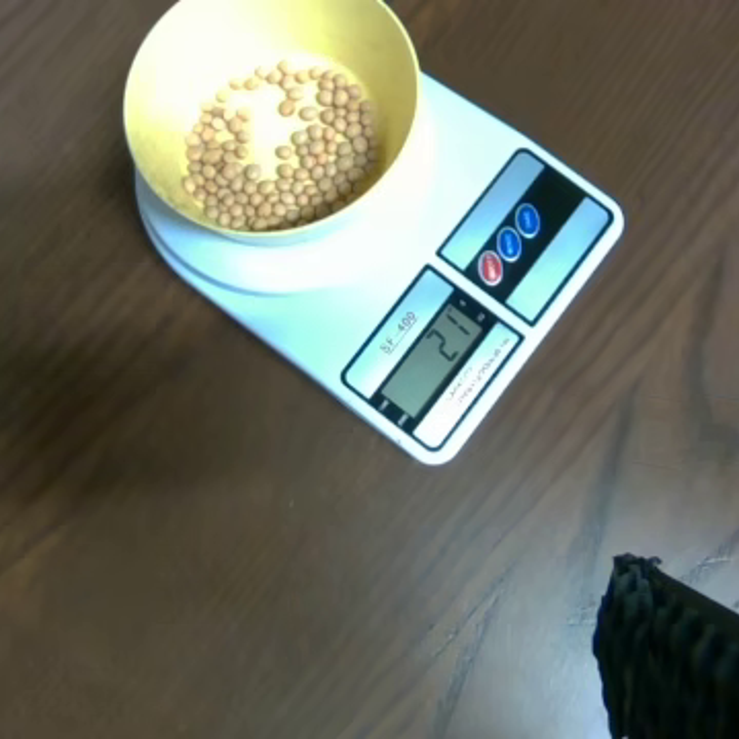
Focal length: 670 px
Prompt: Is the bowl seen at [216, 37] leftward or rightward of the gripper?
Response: Left

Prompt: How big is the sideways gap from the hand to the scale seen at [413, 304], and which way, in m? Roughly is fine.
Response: Right: 0.06 m

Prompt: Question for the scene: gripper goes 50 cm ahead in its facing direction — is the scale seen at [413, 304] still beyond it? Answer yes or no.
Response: No

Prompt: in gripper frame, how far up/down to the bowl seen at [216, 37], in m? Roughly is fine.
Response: Up: 0.07 m

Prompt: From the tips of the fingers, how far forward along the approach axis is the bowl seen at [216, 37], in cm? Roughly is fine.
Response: 26 cm

